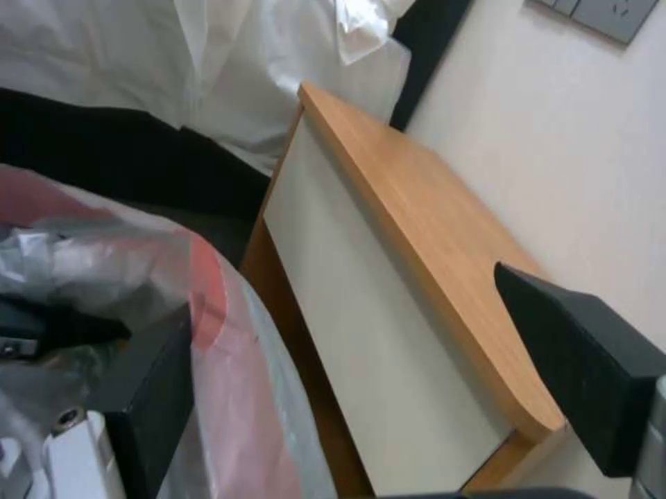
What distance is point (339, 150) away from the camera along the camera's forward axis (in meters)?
0.368

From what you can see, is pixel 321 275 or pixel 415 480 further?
pixel 321 275

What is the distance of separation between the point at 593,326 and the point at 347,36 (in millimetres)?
514

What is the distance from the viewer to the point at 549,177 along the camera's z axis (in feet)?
1.719

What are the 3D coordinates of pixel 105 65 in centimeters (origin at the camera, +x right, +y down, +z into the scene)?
(-24.3, -14.9, 35.5)

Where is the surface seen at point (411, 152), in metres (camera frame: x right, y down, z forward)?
(0.122, -0.117, 0.530)

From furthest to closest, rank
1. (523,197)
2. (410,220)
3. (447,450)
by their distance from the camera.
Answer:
(523,197)
(410,220)
(447,450)

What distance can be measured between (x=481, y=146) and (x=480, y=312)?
40.3cm

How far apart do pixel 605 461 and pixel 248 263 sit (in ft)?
1.715

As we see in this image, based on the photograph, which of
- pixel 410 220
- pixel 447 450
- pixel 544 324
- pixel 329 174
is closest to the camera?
pixel 544 324

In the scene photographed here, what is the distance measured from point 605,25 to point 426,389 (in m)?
0.491

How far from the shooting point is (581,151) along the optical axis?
0.493 m

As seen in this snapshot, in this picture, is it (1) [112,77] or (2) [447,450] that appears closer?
(2) [447,450]

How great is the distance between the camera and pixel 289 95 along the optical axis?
51.4 centimetres

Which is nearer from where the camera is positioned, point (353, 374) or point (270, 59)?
point (353, 374)

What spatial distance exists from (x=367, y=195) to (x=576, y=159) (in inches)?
14.65

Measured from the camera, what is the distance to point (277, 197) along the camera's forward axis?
1.601 ft

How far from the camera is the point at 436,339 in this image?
0.931ft

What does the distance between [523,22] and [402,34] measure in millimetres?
205

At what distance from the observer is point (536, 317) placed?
9.9cm

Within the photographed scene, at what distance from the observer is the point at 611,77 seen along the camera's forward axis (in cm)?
47.0

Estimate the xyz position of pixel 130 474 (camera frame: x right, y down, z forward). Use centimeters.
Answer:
(-4.6, 3.8, 7.5)

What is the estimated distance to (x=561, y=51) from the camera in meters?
0.518
